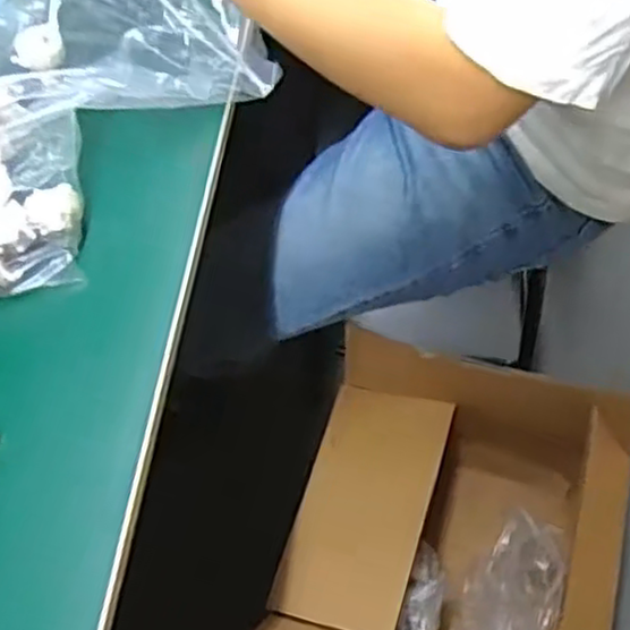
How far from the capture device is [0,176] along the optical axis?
48.7 cm

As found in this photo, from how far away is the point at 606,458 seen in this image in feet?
2.850

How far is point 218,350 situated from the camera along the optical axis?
100.7cm

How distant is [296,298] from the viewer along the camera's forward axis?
76.0 centimetres

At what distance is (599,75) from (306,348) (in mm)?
653

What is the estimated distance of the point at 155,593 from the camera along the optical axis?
95.3 cm

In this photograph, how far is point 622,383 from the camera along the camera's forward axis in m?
1.186

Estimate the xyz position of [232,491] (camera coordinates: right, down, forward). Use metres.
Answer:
(-0.106, 0.233, 1.018)

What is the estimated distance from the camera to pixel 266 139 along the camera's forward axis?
1.032 metres

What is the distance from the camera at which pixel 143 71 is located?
57.0 cm

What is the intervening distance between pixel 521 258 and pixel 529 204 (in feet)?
0.217

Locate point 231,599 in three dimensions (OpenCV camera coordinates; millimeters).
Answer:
(-108, 374, 1009)

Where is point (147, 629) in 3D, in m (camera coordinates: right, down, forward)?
(-0.202, 0.385, 0.942)

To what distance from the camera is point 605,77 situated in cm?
49.9
